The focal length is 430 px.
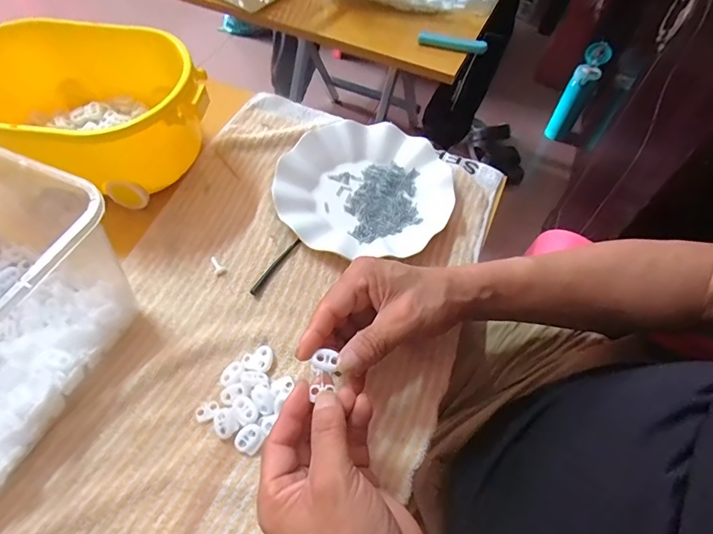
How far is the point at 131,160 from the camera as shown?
1.332 ft

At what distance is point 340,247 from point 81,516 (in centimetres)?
28.8

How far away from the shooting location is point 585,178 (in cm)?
123.5

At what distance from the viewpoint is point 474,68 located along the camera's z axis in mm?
1049

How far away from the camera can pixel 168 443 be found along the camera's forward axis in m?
0.33

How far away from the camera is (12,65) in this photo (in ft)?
1.50

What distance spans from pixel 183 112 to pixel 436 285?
281 millimetres

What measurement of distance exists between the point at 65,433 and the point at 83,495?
50 millimetres

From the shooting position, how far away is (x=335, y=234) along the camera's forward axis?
0.43 metres

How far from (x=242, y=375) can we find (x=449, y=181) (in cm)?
28.3

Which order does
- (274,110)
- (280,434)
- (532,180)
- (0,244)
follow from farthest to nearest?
1. (532,180)
2. (274,110)
3. (0,244)
4. (280,434)

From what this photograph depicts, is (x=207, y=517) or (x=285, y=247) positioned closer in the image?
(x=207, y=517)

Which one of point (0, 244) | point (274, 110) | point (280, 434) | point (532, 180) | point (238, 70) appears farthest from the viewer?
point (238, 70)

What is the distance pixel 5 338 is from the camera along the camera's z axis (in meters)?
0.36

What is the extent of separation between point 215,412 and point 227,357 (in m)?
0.05

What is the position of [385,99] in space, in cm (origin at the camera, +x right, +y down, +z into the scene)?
(6.5, -38.2, 99.2)

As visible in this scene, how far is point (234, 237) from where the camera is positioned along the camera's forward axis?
437mm

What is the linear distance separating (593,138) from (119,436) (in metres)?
1.45

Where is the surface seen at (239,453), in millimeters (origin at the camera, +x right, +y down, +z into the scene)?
(-89, 141, 330)

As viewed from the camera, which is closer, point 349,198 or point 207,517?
point 207,517

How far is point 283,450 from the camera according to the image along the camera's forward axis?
279mm

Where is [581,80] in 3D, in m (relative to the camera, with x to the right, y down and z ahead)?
(0.599, -0.497, 1.155)

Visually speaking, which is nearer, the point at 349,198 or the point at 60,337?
the point at 60,337
